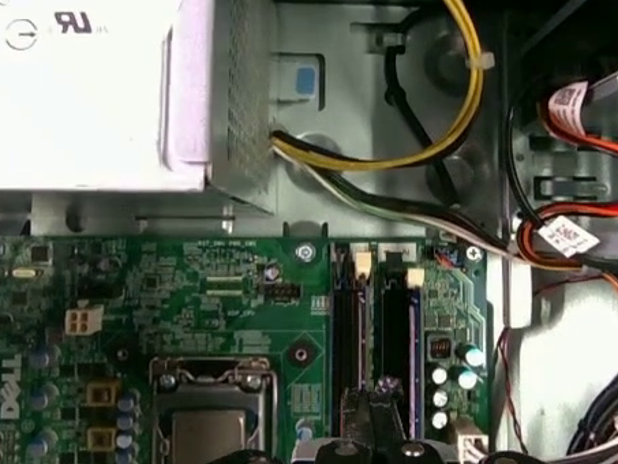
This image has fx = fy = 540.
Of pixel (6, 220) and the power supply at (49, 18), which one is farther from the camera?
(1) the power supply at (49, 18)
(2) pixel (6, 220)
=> (2) pixel (6, 220)
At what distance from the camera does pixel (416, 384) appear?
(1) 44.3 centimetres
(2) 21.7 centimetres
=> (2) 21.7 centimetres
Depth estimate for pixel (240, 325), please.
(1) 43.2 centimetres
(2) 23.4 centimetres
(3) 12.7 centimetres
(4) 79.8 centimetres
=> (2) 23.4 centimetres
